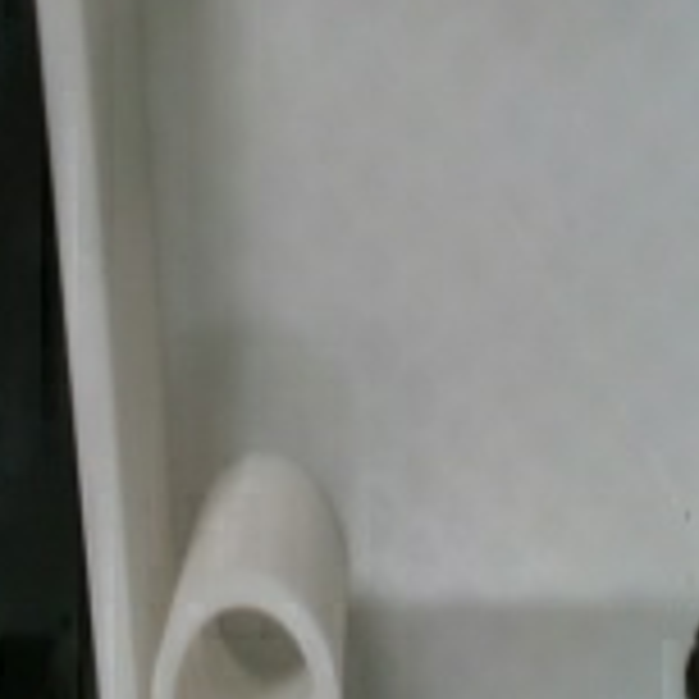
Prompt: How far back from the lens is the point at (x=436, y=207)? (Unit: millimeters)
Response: 132 mm.

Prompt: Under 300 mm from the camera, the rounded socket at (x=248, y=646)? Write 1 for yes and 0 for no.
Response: 1

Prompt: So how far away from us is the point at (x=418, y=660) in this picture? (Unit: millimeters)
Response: 150 mm.

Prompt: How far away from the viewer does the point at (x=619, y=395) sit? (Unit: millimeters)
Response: 138 mm.

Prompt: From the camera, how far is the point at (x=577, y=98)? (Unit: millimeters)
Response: 127 mm.

